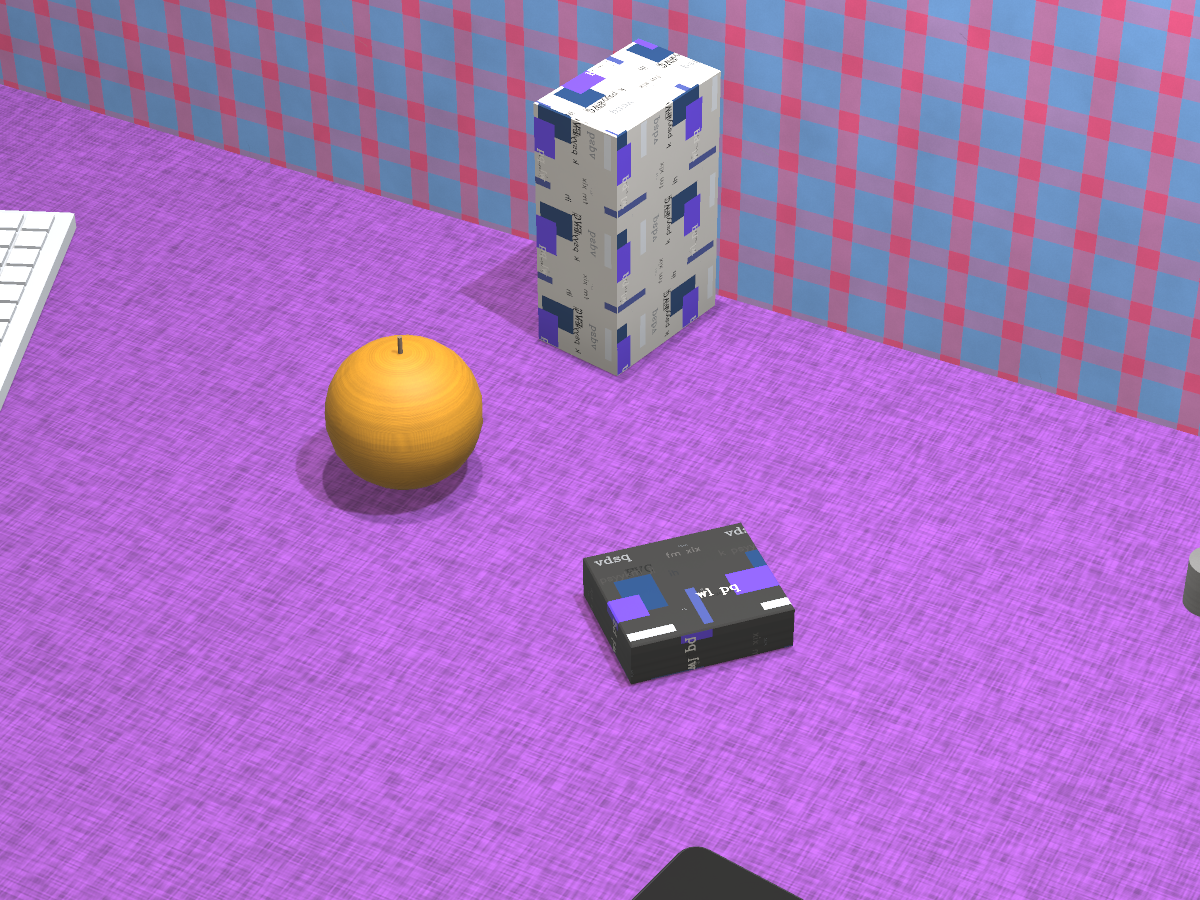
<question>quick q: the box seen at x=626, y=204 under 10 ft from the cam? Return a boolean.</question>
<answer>true</answer>
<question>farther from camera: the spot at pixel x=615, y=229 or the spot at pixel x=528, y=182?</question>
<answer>spot at pixel x=528, y=182</answer>
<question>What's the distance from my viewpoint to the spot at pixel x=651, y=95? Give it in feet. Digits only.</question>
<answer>4.9</answer>
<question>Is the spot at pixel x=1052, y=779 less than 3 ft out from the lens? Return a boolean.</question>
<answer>false</answer>
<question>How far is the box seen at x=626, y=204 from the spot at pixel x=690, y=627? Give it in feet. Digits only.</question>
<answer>0.9</answer>
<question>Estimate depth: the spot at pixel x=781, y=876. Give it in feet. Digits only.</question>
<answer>4.1</answer>
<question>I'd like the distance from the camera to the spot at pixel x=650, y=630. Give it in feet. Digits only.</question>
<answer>4.4</answer>
